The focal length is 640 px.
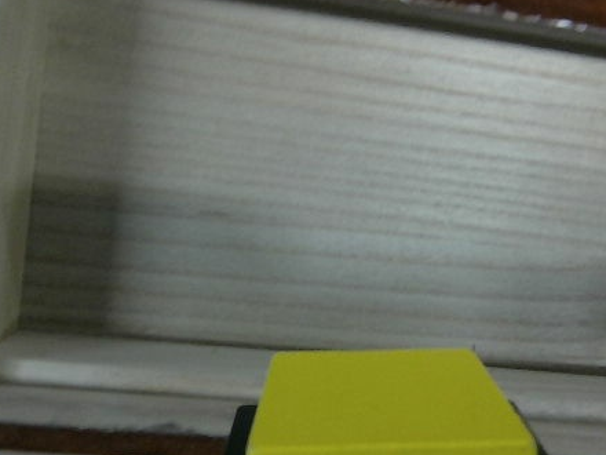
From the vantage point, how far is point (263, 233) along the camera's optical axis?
267mm

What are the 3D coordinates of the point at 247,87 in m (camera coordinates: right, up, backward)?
(-0.023, 0.058, -0.262)

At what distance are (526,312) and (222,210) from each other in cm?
13.9

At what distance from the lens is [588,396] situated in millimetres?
254

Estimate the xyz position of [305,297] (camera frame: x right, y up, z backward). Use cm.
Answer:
(0.1, -2.9, -27.0)

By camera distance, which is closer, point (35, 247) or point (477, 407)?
point (477, 407)

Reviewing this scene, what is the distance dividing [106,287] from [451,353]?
0.16 m

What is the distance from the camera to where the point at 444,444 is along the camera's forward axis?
0.372 feet

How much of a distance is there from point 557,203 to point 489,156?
0.121 feet

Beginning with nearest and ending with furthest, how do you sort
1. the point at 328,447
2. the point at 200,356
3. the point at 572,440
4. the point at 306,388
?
1. the point at 328,447
2. the point at 306,388
3. the point at 572,440
4. the point at 200,356

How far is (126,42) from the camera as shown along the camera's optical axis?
0.848 feet

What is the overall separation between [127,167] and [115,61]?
43mm

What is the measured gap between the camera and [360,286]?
0.888 feet

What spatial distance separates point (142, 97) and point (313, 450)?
0.19m

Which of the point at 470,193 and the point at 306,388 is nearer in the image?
the point at 306,388

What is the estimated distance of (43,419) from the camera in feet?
0.70

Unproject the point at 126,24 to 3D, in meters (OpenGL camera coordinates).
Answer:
(-0.072, 0.082, -0.258)

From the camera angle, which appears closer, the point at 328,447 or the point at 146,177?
the point at 328,447

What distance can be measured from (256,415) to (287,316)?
0.472ft

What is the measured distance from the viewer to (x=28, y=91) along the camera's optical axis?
245 mm

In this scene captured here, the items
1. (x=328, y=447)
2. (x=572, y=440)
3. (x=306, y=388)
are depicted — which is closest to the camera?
(x=328, y=447)

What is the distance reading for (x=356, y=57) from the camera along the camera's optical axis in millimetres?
262

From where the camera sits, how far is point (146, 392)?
24.0cm
